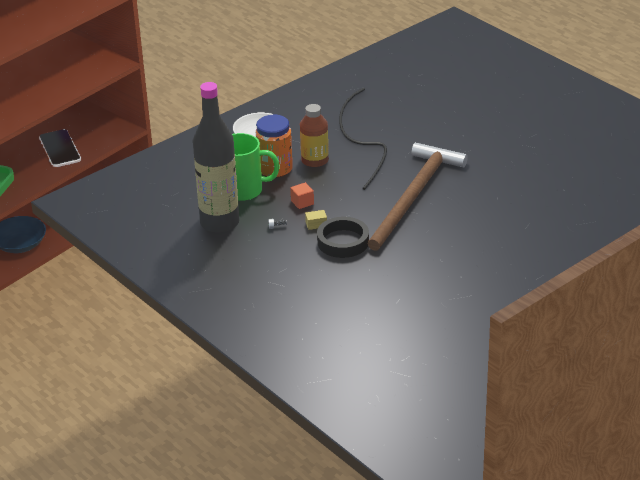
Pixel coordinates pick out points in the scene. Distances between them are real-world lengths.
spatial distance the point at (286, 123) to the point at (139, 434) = 3 feet.
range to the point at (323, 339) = 9 feet.
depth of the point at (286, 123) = 10 feet.
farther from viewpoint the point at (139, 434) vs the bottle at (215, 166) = The point at (139, 434).
